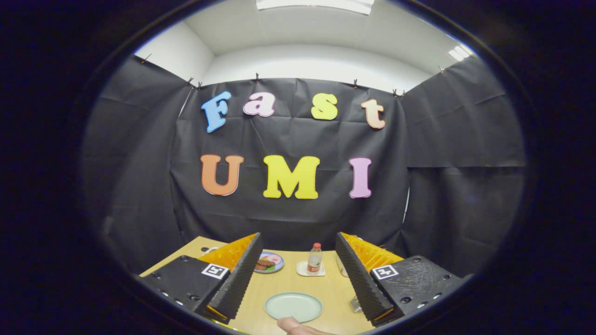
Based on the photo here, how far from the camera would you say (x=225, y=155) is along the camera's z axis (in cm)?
92.3

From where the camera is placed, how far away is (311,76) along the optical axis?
102.6 cm

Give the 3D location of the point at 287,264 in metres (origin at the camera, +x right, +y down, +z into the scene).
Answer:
(-0.079, 0.575, 0.646)

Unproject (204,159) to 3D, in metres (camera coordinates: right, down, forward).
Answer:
(-0.692, -0.088, 0.897)

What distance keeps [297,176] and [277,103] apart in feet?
2.040

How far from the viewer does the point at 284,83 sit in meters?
0.995

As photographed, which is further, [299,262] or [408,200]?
[408,200]

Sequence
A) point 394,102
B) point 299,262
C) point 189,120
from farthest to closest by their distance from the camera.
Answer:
point 394,102, point 189,120, point 299,262

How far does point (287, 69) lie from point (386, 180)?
4.378 ft

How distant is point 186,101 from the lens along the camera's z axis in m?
0.857

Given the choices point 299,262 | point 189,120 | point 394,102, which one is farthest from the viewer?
point 394,102

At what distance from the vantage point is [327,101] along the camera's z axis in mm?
1024

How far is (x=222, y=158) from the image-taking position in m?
0.920

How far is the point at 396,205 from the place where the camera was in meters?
0.950

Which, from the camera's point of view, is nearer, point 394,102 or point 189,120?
point 189,120

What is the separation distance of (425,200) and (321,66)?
151.8cm

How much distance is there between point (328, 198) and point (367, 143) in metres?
0.541

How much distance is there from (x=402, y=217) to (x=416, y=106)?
1018 millimetres

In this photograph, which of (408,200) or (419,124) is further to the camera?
(408,200)

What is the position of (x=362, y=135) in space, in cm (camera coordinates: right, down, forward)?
(44.7, -30.1, 101.8)

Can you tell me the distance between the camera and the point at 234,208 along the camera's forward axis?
0.903 meters

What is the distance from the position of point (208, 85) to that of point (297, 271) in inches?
67.06

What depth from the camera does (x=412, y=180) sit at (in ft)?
2.980
